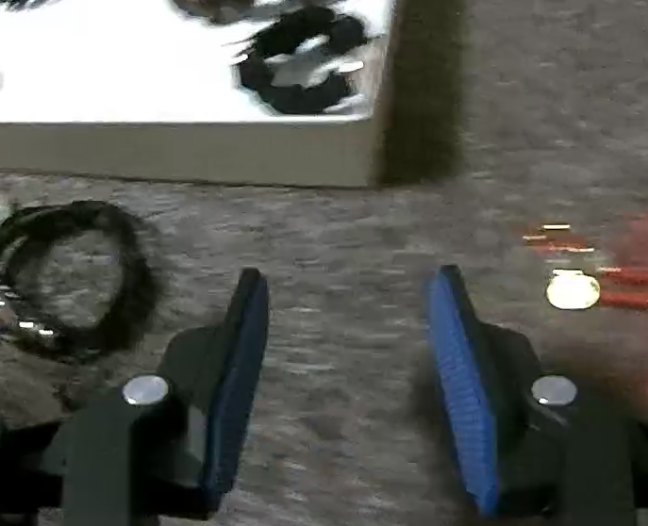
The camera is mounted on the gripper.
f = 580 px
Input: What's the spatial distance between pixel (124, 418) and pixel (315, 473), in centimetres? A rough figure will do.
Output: 9 centimetres
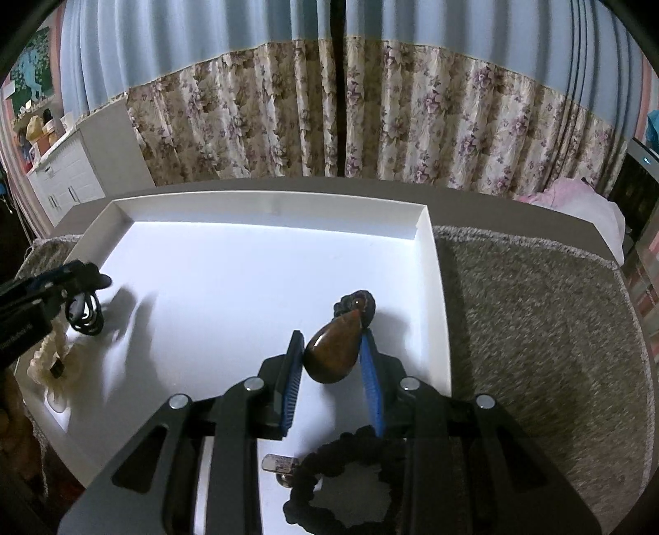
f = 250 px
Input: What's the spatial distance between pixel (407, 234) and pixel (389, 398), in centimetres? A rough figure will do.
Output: 14 centimetres
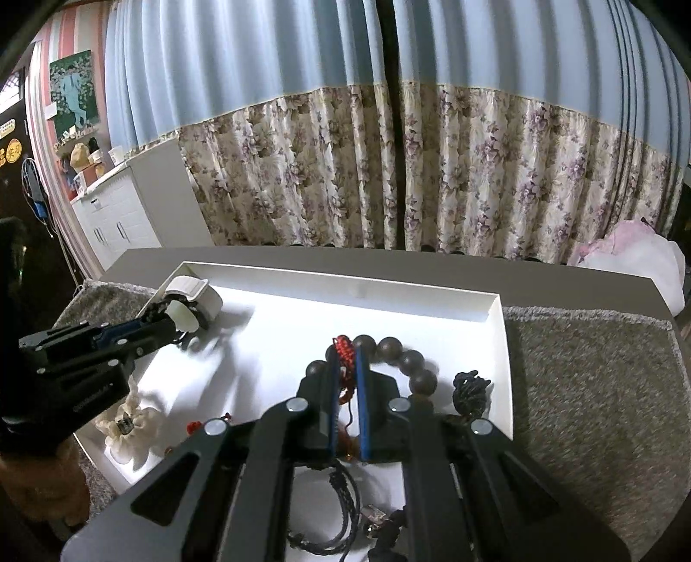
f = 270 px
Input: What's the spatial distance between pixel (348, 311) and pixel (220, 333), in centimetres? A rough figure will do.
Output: 12 centimetres
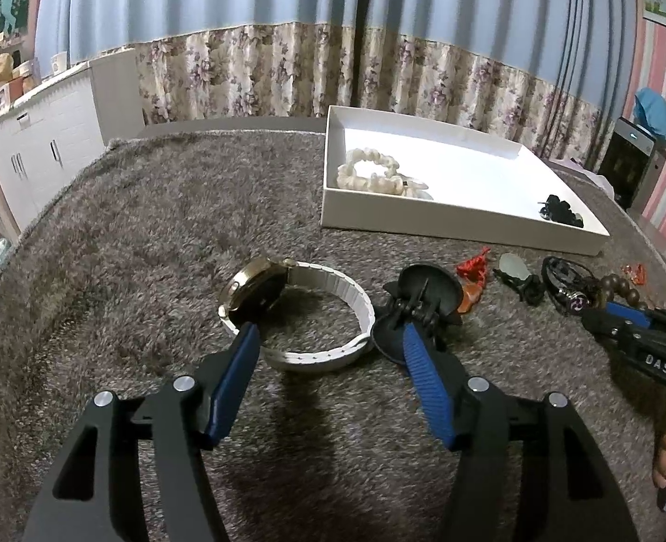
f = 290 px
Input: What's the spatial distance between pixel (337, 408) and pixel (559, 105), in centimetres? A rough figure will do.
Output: 204 centimetres
